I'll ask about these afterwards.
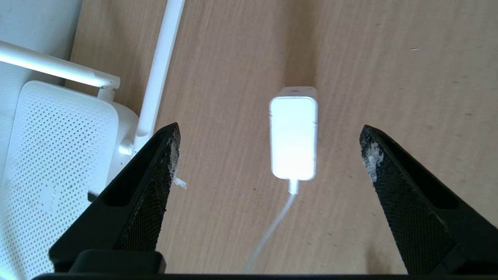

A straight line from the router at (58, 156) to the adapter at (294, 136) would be 26.1 cm long.
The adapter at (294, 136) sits 17.4 cm from the camera.
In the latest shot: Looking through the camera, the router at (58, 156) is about 27.4 cm away.
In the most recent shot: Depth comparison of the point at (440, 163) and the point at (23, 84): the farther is the point at (23, 84).
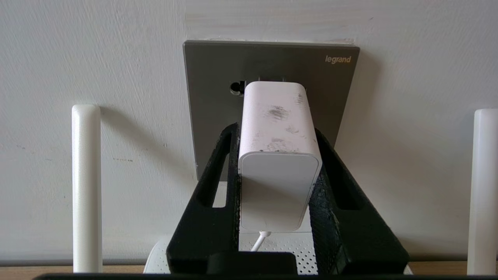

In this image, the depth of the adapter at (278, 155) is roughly 9.1 cm.
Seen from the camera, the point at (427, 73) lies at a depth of 14.4 cm.
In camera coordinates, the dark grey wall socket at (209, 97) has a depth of 13.6 cm.
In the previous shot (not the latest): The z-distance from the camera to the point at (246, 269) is 25.4 cm.
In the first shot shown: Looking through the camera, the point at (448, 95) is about 20.9 cm away.
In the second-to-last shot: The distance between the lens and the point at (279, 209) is 24.8 cm.
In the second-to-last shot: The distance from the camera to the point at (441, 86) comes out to 21.1 cm.
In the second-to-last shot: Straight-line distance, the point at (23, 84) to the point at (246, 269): 29.9 cm.
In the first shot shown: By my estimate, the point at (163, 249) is 28.3 cm from the camera.
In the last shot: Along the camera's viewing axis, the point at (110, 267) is 22.1 cm out.
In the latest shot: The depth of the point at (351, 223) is 7.4 cm.
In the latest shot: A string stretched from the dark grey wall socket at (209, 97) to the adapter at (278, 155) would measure 6.3 cm.
